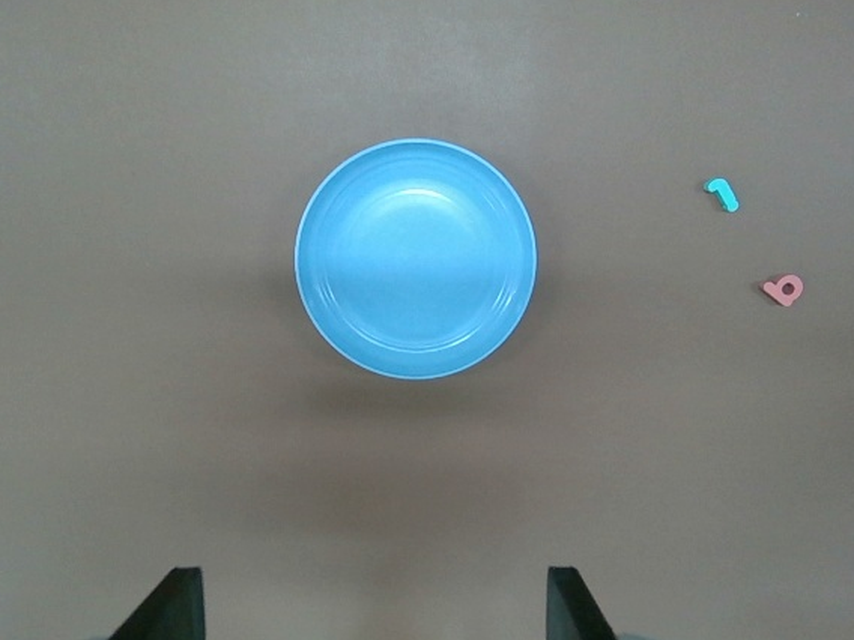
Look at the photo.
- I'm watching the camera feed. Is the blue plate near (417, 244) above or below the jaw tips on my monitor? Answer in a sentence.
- The blue plate near (417, 244) appears above the jaw tips in the camera image.
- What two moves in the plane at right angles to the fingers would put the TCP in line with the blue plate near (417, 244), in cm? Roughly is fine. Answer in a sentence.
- Jog 1 cm to the right and 13 cm up.
